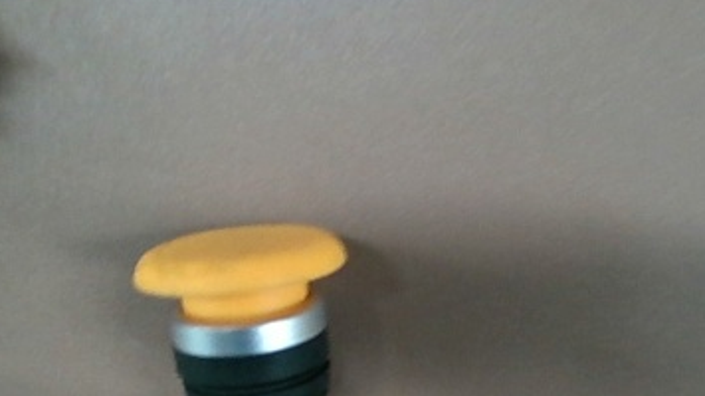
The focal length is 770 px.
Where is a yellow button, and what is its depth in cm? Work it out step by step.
Position in the image: (232, 274)
Opposite edges: (135, 283), (339, 268)
Apparent size = √((339 - 135)² + (283 - 268)²) = 205 px
Real size ≈ 3.8 cm
Distance from the camera = focal length × real size / apparent size = 770 × 3.8 / 205 = 14.3 cm
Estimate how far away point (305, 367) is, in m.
0.144
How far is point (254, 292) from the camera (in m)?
0.139
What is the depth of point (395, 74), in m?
0.154
